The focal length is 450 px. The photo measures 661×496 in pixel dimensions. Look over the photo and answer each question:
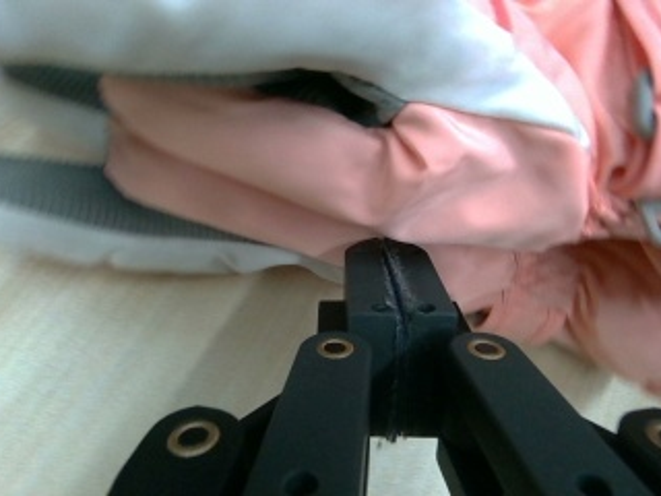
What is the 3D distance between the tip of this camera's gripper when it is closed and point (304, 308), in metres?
0.03

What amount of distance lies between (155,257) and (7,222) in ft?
0.13

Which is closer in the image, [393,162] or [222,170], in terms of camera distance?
[393,162]

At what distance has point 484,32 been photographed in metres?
0.08

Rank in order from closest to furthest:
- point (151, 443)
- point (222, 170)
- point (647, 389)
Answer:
point (151, 443) → point (222, 170) → point (647, 389)

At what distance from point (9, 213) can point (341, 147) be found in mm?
98

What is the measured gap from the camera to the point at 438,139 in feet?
0.27

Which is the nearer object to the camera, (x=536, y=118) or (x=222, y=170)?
(x=536, y=118)

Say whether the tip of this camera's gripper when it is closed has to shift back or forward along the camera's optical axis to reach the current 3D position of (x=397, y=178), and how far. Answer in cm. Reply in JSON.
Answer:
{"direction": "back", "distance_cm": 3.1}

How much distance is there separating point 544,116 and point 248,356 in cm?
9.7

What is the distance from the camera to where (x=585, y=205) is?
0.09 metres

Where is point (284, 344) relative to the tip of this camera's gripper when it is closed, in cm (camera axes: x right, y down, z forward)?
(-2.7, 2.1, 2.0)

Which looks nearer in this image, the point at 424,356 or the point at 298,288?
the point at 424,356

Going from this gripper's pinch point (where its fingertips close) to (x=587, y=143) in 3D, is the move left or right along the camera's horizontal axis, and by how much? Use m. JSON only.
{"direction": "right", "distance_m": 0.036}

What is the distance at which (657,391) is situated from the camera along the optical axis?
126mm

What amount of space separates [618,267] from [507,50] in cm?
8.1

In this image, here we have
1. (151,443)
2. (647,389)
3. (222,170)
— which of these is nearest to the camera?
(151,443)

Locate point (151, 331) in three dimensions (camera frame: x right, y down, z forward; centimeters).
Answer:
(-5.1, 2.4, 12.8)

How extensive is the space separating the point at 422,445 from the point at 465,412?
0.07m

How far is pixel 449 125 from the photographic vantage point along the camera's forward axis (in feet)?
0.27

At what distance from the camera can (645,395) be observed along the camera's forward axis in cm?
14.2

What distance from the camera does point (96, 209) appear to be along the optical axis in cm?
12.6

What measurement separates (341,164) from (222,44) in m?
0.03

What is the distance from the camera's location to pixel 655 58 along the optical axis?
0.10 meters

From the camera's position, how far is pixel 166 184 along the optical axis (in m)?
0.12

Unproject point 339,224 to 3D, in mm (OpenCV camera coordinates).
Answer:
(2, -5, 97)

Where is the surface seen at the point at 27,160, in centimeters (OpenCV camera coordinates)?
(-8.8, -2.6, 13.2)
